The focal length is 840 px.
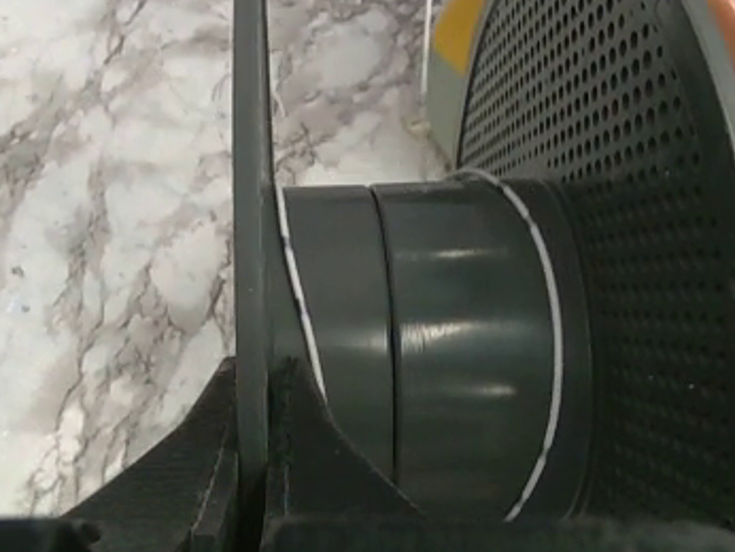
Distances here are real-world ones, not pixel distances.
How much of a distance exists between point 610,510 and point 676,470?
0.88 inches

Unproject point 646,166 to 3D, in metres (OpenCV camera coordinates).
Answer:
(0.045, -0.018, 0.139)

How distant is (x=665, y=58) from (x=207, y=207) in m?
0.48

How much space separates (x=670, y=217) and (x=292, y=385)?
2.52 inches

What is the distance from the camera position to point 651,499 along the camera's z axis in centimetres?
14.2

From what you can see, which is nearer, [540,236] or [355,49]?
[540,236]

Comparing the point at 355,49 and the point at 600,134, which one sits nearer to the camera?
the point at 600,134

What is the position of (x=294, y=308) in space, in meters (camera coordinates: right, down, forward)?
(-0.014, 0.006, 0.154)

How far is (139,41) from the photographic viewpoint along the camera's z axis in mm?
614

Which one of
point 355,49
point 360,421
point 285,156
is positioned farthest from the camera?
point 355,49

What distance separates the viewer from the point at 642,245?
0.14 meters

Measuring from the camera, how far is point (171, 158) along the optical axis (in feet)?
1.92

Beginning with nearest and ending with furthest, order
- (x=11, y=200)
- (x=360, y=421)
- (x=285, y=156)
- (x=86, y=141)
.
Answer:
(x=360, y=421) → (x=11, y=200) → (x=86, y=141) → (x=285, y=156)

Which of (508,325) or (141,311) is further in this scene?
(141,311)

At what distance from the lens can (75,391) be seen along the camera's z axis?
19.41 inches

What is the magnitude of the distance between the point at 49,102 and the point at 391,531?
0.59 meters

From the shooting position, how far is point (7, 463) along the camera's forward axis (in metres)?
0.46

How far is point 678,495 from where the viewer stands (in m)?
0.13

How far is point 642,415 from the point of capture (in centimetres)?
14.4

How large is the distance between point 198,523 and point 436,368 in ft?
0.29

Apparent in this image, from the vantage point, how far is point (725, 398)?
0.398 feet

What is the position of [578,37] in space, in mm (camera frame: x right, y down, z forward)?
(41, -46, 164)

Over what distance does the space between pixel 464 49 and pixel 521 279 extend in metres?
0.45
